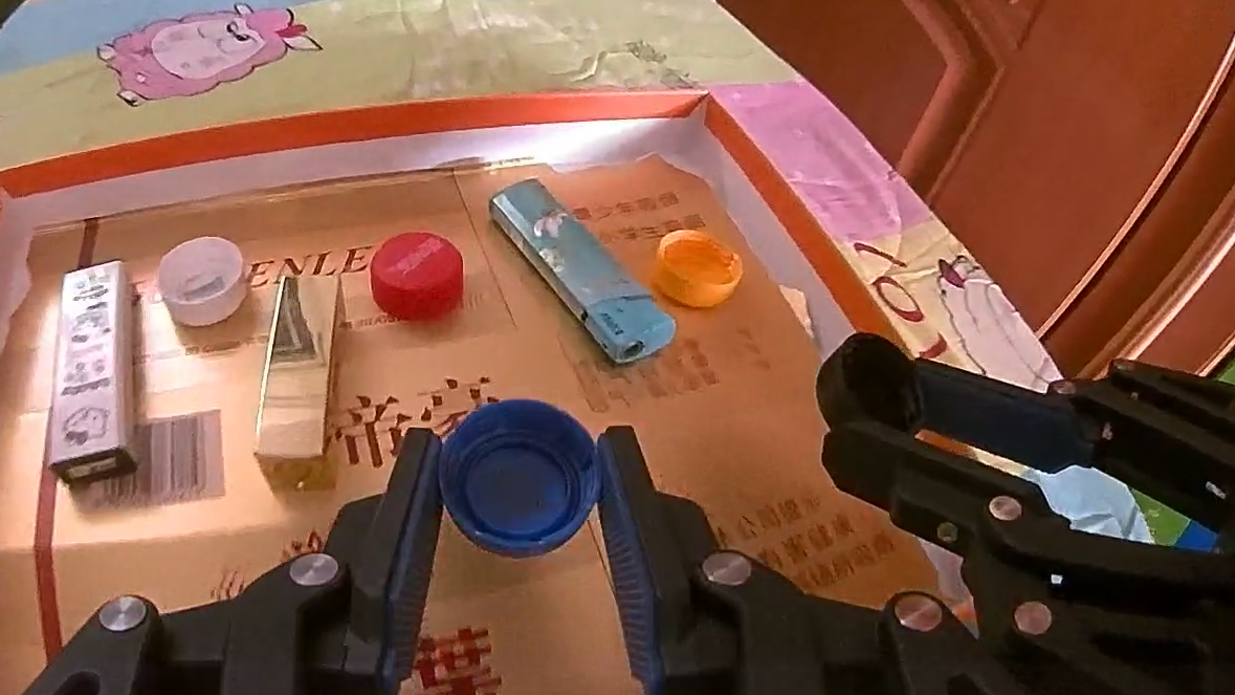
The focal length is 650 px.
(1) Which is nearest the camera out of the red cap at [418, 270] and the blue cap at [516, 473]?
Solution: The blue cap
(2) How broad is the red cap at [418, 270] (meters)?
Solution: 0.030m
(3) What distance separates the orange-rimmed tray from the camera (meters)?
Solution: 0.226m
